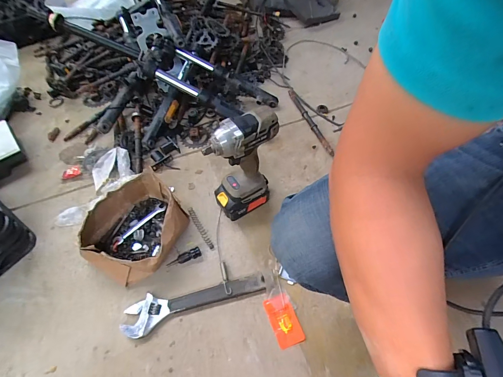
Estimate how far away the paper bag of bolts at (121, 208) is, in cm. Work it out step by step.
Edges: (171, 191), (95, 268)
True size across the line of sight ~ 23.1 cm
Apparent size = sqrt((171 - 95)**2 + (268 - 191)**2) = 108 px
Focal length ~ 290 px
Distance = focal length * true size / apparent size = 290 * 23.1 / 108 = 62.0 cm
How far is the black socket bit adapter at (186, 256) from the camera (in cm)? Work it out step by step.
Edges: (166, 265), (200, 250)
True size across the line of sight ~ 7.9 cm
Apparent size = sqrt((200 - 166)**2 + (265 - 250)**2) = 37 px
Distance = focal length * true size / apparent size = 290 * 7.9 / 37 = 61.9 cm
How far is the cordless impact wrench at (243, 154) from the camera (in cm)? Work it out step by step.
Edges: (249, 111), (233, 221)
True size across the line of sight ~ 23.1 cm
Apparent size = sqrt((249 - 233)**2 + (221 - 111)**2) = 111 px
Distance = focal length * true size / apparent size = 290 * 23.1 / 111 = 60.4 cm
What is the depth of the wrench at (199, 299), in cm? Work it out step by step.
Edges: (119, 328), (261, 274)
True size across the line of sight ~ 29.8 cm
Apparent size = sqrt((261 - 119)**2 + (328 - 274)**2) = 152 px
Distance = focal length * true size / apparent size = 290 * 29.8 / 152 = 56.9 cm
